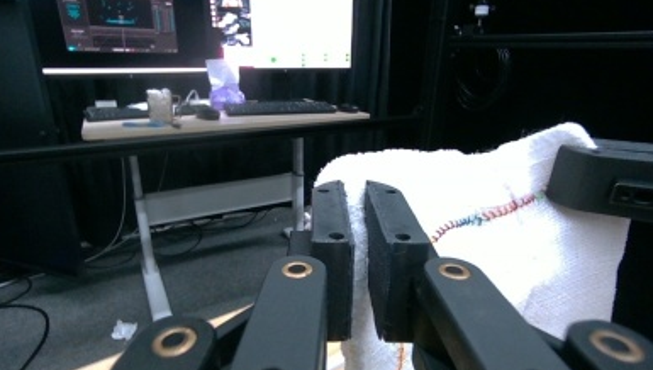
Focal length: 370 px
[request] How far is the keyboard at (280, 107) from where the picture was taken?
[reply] 147 cm
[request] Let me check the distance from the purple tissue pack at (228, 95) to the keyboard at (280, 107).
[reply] 22 cm
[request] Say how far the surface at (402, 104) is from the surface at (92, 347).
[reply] 144 cm
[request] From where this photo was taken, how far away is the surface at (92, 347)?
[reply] 123 cm
